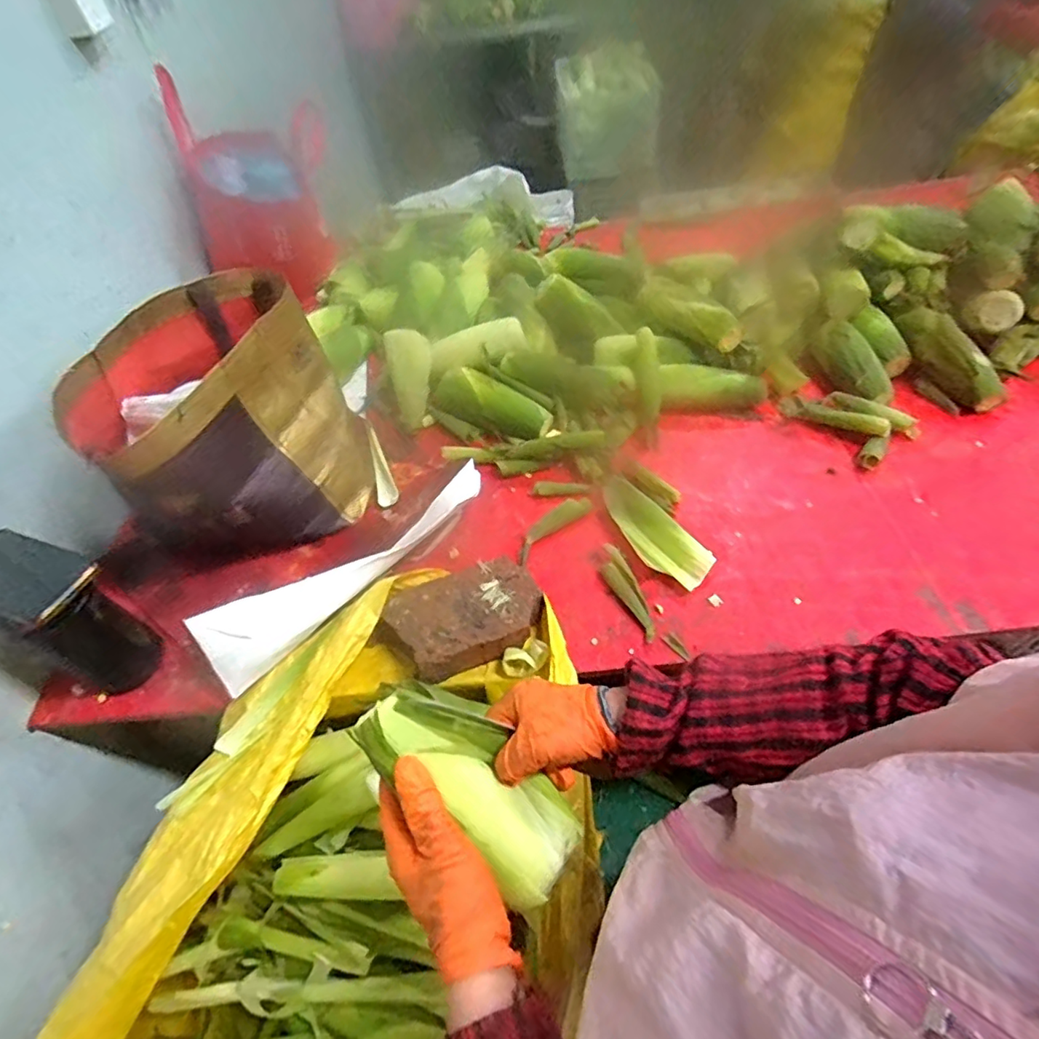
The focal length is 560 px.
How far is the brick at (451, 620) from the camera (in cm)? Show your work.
Opposite edges: (390, 645), (537, 585)
Physical size ≈ 19.1 cm
Apparent size = √((537 − 390)² + (645 − 585)²) = 159 px
Distance from the camera = focal length × physical size ÷ apparent size = 560 × 19.1 ÷ 159 = 67.3 cm
